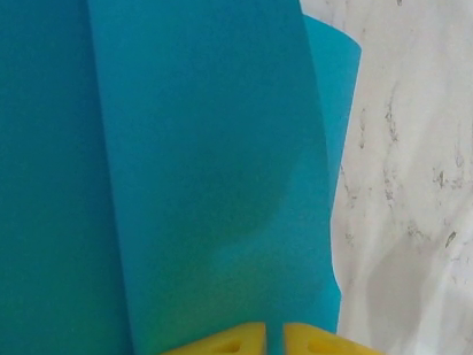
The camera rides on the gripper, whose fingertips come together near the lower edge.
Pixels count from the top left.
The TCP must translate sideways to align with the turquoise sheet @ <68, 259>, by 2.9 centimetres to the left.
